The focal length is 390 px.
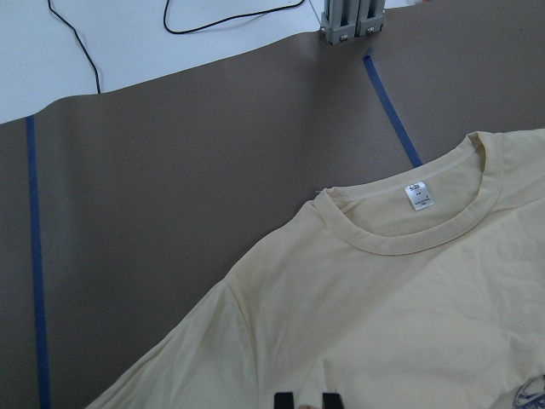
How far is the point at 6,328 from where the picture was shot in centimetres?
37.2

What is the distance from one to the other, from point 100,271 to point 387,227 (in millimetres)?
284

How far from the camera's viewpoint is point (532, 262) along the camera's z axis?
1.164 ft

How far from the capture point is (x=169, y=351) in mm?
352

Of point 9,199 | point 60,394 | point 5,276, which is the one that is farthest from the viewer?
point 9,199

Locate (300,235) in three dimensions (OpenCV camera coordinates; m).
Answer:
(0.026, 0.032, 0.384)

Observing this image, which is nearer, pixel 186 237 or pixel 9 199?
pixel 186 237

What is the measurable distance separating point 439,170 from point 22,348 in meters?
0.44

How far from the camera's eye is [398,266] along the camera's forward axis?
1.195 ft

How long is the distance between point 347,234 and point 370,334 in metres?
0.09

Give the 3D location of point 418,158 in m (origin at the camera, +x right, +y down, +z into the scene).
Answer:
(0.149, -0.047, 0.406)

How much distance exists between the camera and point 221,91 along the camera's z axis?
46.1cm

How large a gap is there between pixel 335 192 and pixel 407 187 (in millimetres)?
71

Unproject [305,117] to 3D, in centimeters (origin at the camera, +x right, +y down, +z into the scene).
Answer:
(3.5, -9.6, 43.7)

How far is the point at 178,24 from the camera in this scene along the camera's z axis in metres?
0.65

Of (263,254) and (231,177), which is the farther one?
(231,177)

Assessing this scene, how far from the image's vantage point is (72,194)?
42.3cm

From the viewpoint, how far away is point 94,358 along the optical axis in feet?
1.17

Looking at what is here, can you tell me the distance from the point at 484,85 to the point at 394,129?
11.5 centimetres

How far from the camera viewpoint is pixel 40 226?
0.41 m

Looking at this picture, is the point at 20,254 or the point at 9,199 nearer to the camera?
the point at 20,254

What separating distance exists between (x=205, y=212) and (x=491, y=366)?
290 mm

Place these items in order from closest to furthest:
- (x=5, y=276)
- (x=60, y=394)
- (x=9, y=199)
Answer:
(x=60, y=394), (x=5, y=276), (x=9, y=199)
